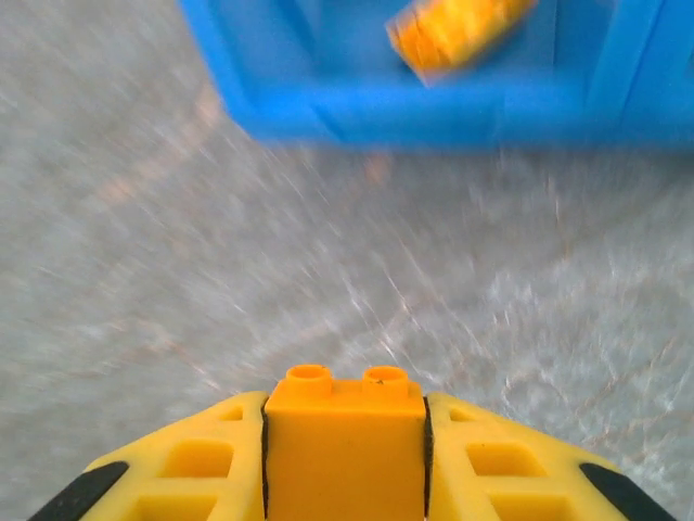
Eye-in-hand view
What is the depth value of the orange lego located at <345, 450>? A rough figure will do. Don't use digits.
eight centimetres

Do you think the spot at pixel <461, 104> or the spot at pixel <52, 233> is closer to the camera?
the spot at pixel <461, 104>

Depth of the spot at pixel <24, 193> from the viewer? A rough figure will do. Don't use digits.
twenty-eight centimetres

